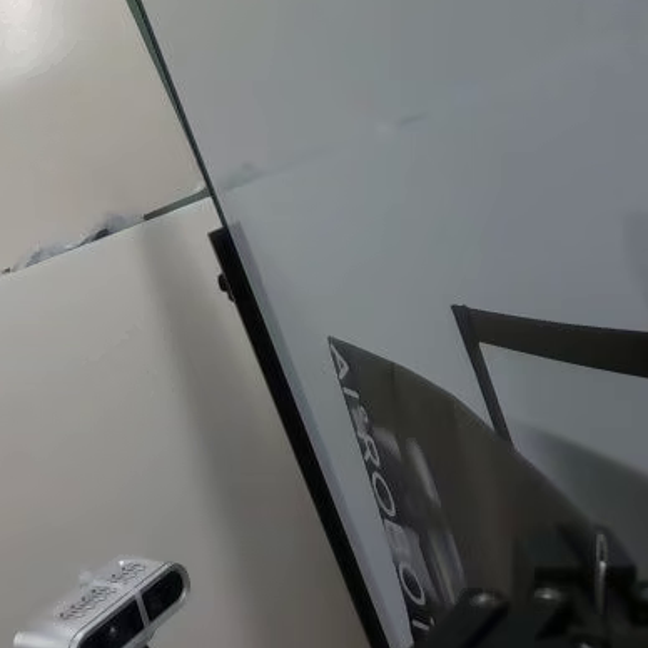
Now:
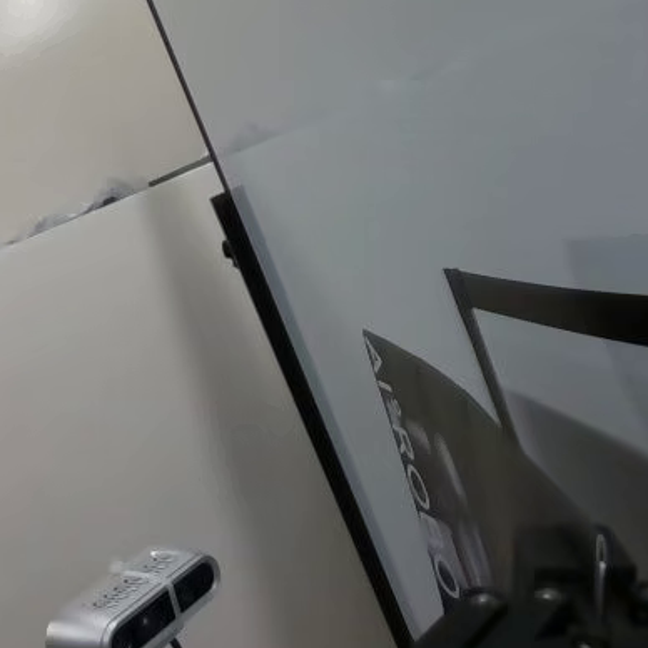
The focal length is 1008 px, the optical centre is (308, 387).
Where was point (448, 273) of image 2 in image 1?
[455, 309]
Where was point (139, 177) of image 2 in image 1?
[134, 211]
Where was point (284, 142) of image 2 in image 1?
[290, 181]
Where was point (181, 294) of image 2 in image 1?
[174, 325]
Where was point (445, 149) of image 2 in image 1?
[457, 193]
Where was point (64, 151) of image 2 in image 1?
[60, 183]
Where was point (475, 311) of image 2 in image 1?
[480, 344]
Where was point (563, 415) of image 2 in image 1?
[566, 443]
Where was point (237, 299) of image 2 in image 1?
[230, 331]
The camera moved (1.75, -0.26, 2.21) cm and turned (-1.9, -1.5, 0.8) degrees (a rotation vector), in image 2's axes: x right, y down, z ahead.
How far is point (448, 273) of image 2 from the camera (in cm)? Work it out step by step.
In image 1: (455, 309)
Lens distortion: small
Without the rotation = (455, 309) rotated by (1.9, 1.5, -0.8) degrees = (481, 273)
Disparity in x = 481 − 448 = 33 px
Pixels from centre = 481 − 308 = 173 px
Depth = (focal length × move right − pixels from centre × move ahead) ÷ disparity = (1008 × 1.75 − 173 × 2.21) ÷ 33 = (1764 − 382.33) ÷ 33 = 1381.67 ÷ 33 = 41.9 cm
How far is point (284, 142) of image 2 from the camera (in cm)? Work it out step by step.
In image 1: (290, 181)
Lens distortion: small
Without the rotation = (290, 181) rotated by (1.9, 1.5, -0.8) degrees = (313, 146)
Disparity in x = 313 − 284 = 29 px
Pixels from centre = 313 − 308 = 5 px
Depth = (focal length × move right − pixels from centre × move ahead) ÷ disparity = (1008 × 1.75 − 5 × 2.21) ÷ 29 = (1764 − 11.05) ÷ 29 = 1752.95 ÷ 29 = 60.4 cm
